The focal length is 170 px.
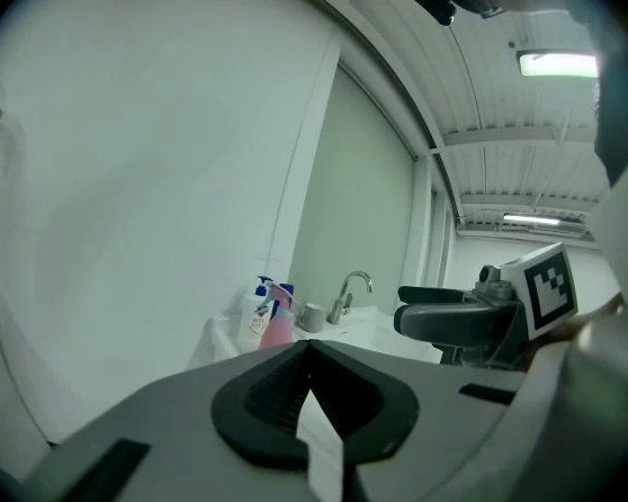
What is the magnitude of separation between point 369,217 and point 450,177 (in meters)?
2.215

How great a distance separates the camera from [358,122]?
107.6 centimetres

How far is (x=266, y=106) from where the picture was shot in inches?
19.18

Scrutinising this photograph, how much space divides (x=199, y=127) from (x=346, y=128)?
0.943 meters

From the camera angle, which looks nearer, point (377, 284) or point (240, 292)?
point (240, 292)

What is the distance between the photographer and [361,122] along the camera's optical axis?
1105 mm

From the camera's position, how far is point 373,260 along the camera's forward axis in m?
1.293

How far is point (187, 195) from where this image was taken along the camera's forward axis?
37.7 centimetres

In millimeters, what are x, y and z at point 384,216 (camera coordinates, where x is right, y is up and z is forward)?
(594, 290, 1373)

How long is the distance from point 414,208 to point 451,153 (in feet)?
3.961

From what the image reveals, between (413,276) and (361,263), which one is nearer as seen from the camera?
(361,263)

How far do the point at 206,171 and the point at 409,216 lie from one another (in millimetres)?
1987

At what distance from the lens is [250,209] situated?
1.639ft

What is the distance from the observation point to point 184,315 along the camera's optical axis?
0.386 metres

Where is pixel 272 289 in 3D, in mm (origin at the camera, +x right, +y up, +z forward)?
(-95, -91, 382)

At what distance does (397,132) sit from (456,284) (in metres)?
3.968

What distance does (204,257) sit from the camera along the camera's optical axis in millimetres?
420

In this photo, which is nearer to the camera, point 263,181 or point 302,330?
point 263,181

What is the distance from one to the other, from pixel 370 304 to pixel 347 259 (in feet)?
1.766

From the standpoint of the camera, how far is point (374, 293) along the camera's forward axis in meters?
1.358

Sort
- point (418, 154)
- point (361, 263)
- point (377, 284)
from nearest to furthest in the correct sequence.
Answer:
point (361, 263) → point (377, 284) → point (418, 154)

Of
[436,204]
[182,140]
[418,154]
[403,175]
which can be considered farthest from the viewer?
[436,204]

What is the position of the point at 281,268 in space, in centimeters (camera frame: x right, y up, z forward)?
(-11.3, -6.2, 59.1)
